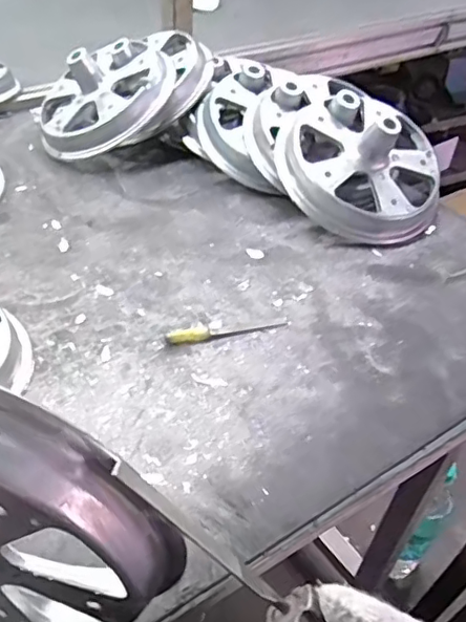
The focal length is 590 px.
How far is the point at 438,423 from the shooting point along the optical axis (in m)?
0.52

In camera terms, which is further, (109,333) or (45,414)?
(109,333)

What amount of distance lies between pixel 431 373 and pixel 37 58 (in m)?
1.17

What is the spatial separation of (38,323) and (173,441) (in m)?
0.20

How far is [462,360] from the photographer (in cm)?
58.9

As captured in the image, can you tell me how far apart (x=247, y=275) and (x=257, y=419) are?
202 millimetres

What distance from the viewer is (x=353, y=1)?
193.4cm

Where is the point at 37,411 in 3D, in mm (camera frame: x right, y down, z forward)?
(-78, 40, 228)

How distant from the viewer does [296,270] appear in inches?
26.45

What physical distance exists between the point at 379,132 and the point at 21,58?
958 millimetres

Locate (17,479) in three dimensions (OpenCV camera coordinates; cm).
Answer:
(-8.5, 6.7, 22.2)

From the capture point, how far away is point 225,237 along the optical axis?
71.3 cm

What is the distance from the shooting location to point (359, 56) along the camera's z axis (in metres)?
1.40

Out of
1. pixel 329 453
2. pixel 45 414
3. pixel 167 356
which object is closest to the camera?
pixel 45 414

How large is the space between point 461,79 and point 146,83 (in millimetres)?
1107

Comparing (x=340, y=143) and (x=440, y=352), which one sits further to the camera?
(x=340, y=143)

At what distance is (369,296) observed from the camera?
645 millimetres

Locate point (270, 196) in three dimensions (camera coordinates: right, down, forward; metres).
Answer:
(0.046, -0.144, 0.773)

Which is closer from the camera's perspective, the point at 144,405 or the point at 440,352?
the point at 144,405

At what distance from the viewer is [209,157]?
800 millimetres

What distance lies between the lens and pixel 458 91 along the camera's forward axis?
1618 millimetres

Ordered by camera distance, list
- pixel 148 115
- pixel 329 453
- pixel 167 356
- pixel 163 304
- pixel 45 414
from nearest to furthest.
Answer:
pixel 45 414 < pixel 329 453 < pixel 167 356 < pixel 163 304 < pixel 148 115

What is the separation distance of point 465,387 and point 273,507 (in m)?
0.23
